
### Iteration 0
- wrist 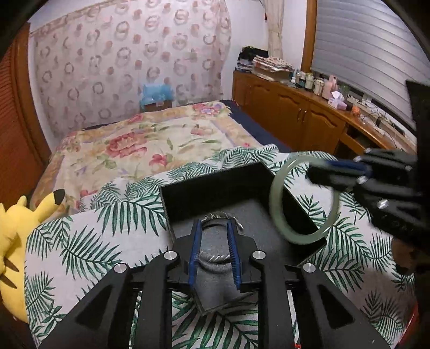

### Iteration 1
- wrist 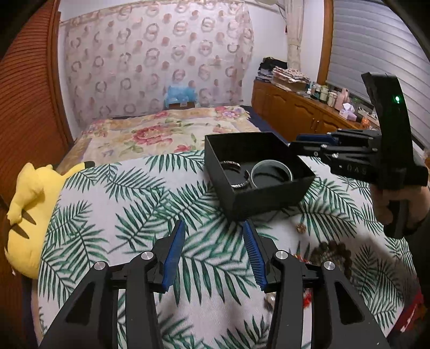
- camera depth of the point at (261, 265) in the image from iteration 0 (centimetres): 7.1
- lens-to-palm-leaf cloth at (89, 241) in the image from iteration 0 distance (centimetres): 16.4
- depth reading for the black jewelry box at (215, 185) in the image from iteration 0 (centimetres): 19.0
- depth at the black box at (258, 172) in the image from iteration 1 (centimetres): 28.0
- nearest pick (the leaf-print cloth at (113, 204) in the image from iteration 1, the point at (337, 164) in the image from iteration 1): point at (337, 164) in the image from iteration 1
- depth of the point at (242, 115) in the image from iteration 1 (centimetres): 129.7
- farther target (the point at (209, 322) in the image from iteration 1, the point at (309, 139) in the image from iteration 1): point at (309, 139) in the image from iteration 1
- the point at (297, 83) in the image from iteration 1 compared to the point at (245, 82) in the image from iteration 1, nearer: point at (297, 83) in the image from iteration 1
